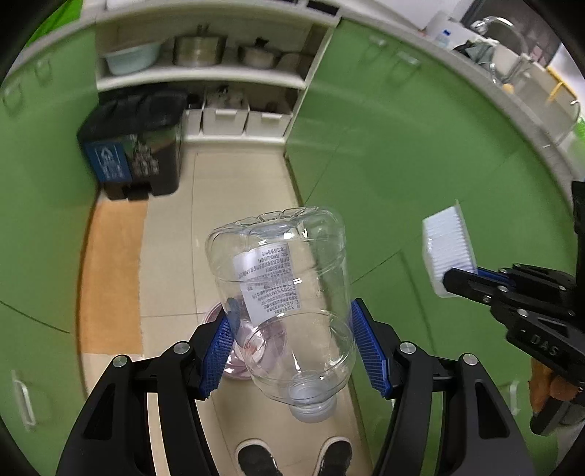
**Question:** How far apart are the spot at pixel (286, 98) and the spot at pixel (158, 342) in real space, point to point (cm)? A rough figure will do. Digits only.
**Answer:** 124

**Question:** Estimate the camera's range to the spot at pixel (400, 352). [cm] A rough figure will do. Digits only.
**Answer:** 7

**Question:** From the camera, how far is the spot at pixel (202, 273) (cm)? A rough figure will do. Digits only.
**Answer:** 73

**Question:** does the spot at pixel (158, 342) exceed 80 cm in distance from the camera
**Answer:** nope

